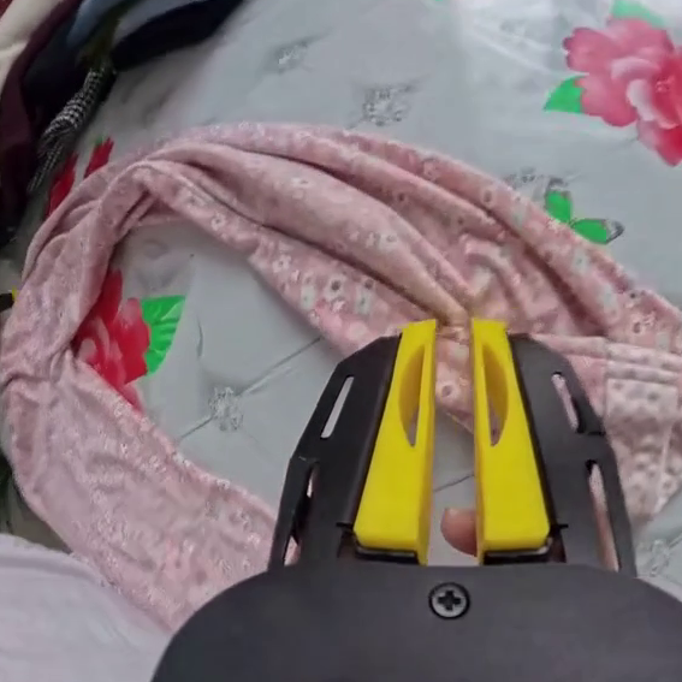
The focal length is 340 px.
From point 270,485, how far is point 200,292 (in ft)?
0.48

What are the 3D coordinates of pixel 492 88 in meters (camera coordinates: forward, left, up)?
(0.167, -0.087, 0.166)

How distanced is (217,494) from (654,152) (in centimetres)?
38.5

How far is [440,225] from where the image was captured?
0.550ft

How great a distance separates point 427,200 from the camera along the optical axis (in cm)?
16.7

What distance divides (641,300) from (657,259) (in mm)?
35

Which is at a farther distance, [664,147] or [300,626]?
[664,147]

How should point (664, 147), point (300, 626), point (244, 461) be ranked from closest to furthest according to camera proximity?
point (300, 626) → point (664, 147) → point (244, 461)

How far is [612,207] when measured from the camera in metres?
0.14

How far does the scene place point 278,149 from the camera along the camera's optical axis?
0.20m

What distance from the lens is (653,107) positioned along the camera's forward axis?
12.1 cm

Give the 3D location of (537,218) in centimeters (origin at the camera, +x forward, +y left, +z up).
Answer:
(14.2, -9.5, 6.3)

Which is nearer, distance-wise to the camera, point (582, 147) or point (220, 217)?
point (582, 147)

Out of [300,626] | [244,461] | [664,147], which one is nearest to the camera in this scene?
[300,626]

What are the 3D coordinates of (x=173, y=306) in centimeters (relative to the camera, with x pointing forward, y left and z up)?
(26.5, 13.7, 2.7)

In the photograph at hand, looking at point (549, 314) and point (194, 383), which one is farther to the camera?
point (194, 383)

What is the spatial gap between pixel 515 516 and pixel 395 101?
0.24 meters

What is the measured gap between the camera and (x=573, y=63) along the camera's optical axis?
5.64 inches

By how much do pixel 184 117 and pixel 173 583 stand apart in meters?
0.45

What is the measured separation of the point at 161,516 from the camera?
272 millimetres

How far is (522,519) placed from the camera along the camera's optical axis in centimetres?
5.4

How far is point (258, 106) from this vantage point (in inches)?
9.62

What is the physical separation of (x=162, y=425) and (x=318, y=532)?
0.26m
